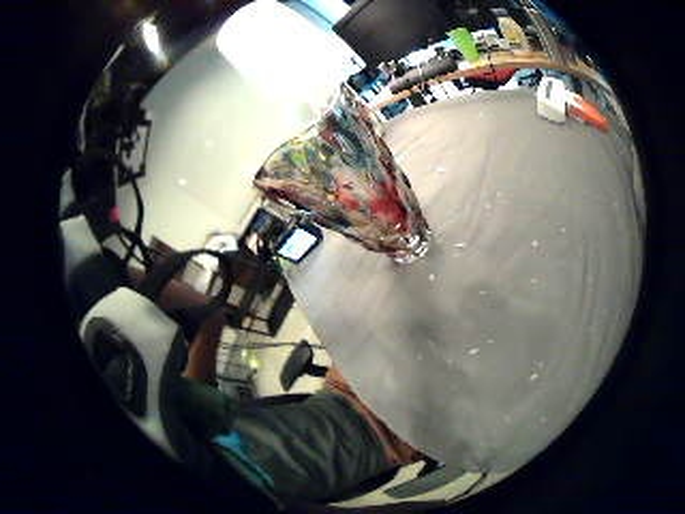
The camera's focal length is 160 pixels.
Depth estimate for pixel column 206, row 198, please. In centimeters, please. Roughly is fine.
Close to 170 cm.
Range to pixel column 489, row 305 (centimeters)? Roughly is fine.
It's 13 cm away.
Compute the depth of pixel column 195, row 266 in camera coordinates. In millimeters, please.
Depth: 1738 mm.
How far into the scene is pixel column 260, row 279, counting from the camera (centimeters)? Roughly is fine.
Roughly 172 cm.
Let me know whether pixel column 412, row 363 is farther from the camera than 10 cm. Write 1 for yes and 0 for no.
1
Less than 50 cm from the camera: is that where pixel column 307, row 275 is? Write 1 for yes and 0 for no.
1
